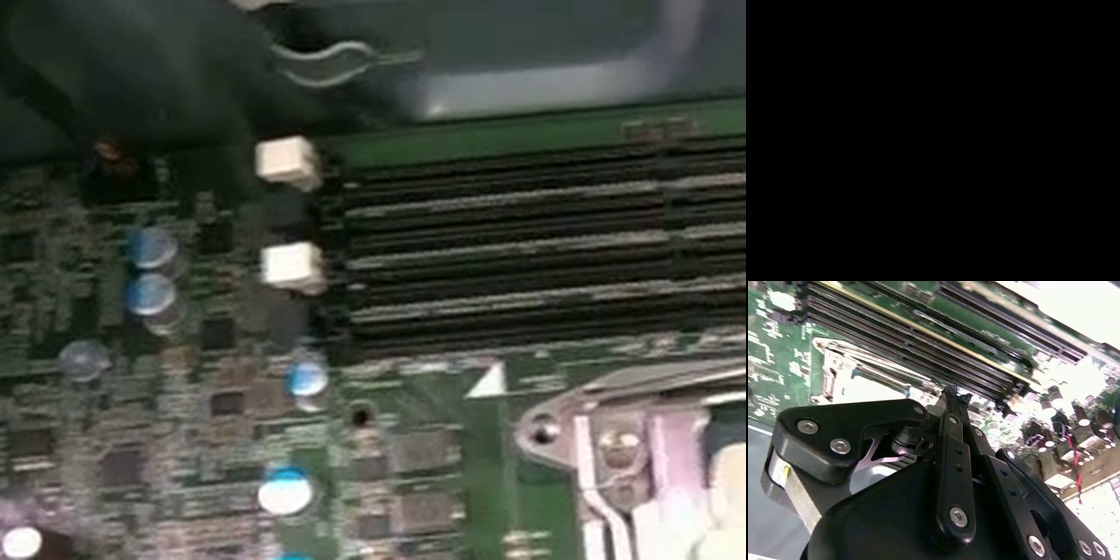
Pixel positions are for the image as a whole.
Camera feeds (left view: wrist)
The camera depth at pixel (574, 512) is 17.9 cm.
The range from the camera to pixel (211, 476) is 19.0 cm.
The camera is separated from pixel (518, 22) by 18.6 cm.
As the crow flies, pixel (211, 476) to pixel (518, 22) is 9.6 cm.
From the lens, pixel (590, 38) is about 19.1 cm away.
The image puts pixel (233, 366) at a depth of 19.7 cm.
